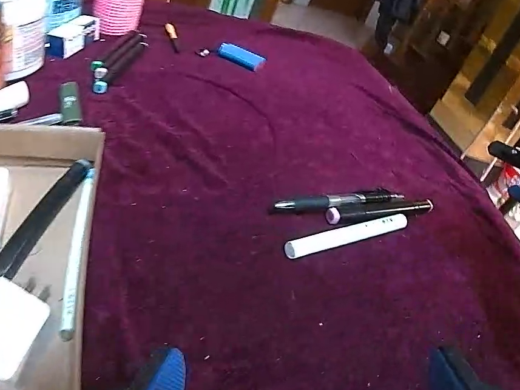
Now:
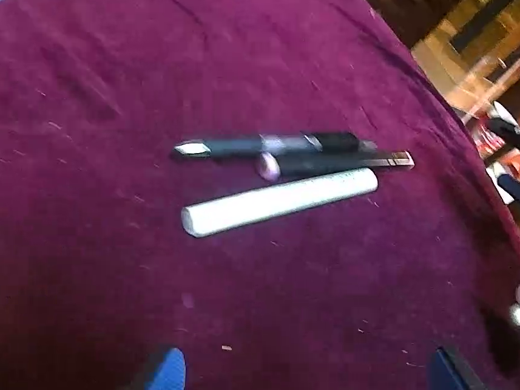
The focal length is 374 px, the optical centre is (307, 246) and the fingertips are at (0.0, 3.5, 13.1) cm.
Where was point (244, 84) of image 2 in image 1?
[305, 160]
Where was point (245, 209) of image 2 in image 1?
[322, 242]
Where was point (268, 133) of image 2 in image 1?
[328, 193]
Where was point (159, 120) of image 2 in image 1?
[255, 188]
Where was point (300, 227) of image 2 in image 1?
[359, 253]
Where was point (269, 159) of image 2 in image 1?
[333, 210]
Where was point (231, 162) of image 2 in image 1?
[308, 214]
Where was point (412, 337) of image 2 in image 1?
[443, 334]
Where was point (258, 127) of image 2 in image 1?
[321, 190]
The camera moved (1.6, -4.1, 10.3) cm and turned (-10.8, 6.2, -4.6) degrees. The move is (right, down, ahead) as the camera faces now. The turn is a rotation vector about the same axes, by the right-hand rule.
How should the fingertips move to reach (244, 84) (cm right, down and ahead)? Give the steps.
Same point in image 1: (305, 160)
Lens distortion: too large to triangulate
Depth ~ 26.6 cm
Right of the camera ~ -4.8 cm
Down from the camera ~ -12.4 cm
Offset = (right, down, depth) - fingertips = (-4.8, -12.4, 26.6) - (0.0, 3.5, 13.1) = (-4.8, -15.9, 13.5) cm
Would the fingertips close on that exact spot? no
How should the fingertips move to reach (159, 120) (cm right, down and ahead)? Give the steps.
Same point in image 1: (255, 188)
Lens distortion: too large to triangulate
Depth ~ 20.9 cm
Right of the camera ~ -9.1 cm
Down from the camera ~ -7.8 cm
Offset = (right, down, depth) - fingertips = (-9.1, -7.8, 20.9) - (0.0, 3.5, 13.1) = (-9.1, -11.3, 7.8) cm
Would the fingertips close on that exact spot? no
